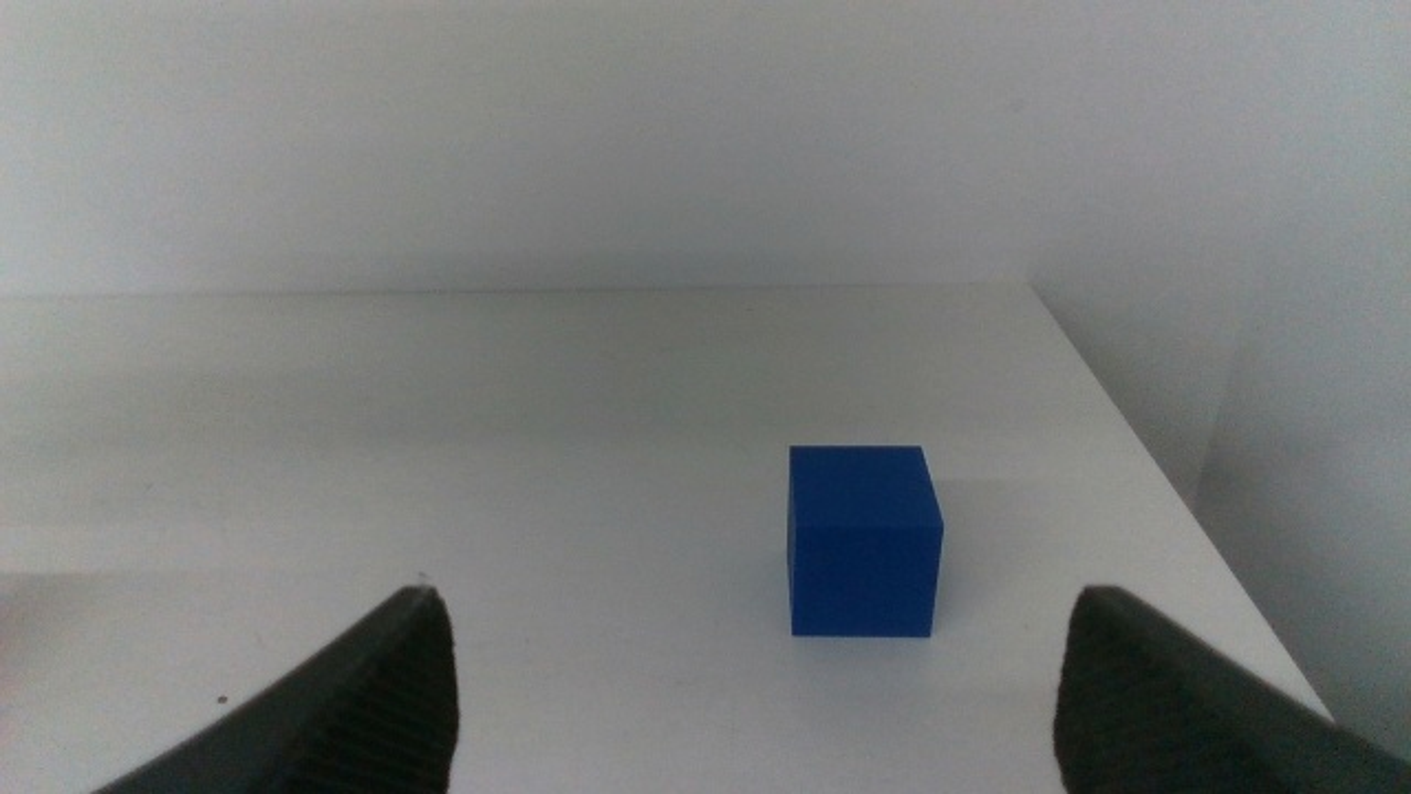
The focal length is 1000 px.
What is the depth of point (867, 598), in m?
0.352
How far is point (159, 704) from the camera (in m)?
0.340
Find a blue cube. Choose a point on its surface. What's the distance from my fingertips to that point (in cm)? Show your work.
Where the fingertips would meet: pixel (761, 660), depth ~ 11.9 cm
Blue cube: pixel (865, 510), depth ~ 33.4 cm
Ahead = object depth - fingertip depth = 33.4 - 11.9 = 21.5 cm
Right of the fingertips ~ 4.7 cm
Down from the fingertips ~ 0.7 cm
Distance = sqrt(ahead**2 + right**2 + down**2) = sqrt(21.5**2 + 4.7**2 + 0.7**2) = 22.0 cm
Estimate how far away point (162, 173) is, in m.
0.614
